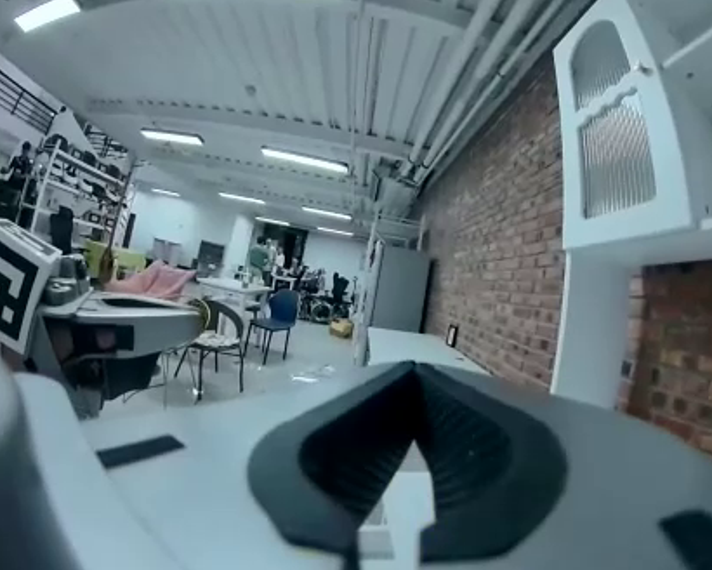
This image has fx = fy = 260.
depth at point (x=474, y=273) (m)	1.66
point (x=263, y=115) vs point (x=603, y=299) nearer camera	point (x=603, y=299)
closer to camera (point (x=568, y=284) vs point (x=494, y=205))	point (x=568, y=284)
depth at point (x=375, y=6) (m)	1.07
